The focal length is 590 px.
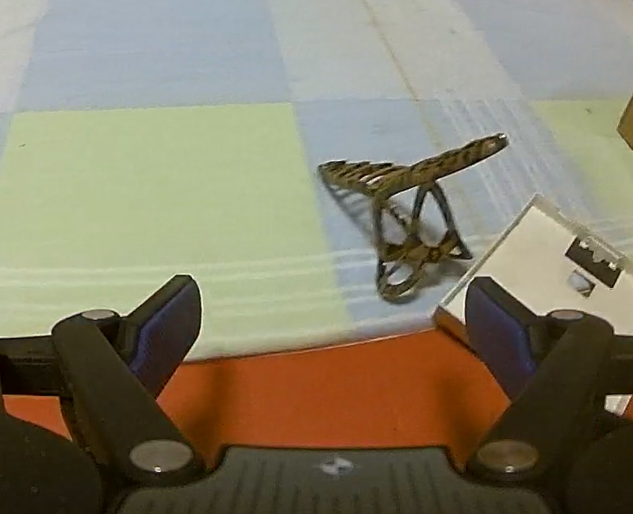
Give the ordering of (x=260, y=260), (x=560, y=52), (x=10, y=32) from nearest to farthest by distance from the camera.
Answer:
1. (x=260, y=260)
2. (x=10, y=32)
3. (x=560, y=52)

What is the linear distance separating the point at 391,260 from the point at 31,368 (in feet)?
0.55

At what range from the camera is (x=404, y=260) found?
24.0cm

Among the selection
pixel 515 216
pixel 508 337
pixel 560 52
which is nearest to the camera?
pixel 508 337

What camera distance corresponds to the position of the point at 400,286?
0.769 feet

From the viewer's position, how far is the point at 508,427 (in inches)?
2.81

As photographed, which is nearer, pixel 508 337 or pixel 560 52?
pixel 508 337

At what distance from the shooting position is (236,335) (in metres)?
0.22

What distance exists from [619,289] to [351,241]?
127mm

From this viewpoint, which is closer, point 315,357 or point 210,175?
point 315,357

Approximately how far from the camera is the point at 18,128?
26.3cm

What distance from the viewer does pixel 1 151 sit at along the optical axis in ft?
0.82

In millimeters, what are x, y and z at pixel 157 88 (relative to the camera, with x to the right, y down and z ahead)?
(-85, -87, 297)

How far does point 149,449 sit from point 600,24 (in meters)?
0.49

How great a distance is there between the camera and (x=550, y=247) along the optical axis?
0.26 meters

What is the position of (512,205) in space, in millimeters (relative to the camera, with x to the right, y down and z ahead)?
(96, -24, 281)

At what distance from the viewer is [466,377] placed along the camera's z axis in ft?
0.72

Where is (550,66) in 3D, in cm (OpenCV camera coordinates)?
(16.2, -12.7, 37.0)

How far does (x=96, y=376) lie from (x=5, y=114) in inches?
9.41

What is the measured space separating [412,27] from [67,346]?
34.6 cm

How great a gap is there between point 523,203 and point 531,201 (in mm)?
14

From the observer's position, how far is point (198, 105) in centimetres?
29.4

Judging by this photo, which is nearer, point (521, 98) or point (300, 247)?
point (300, 247)
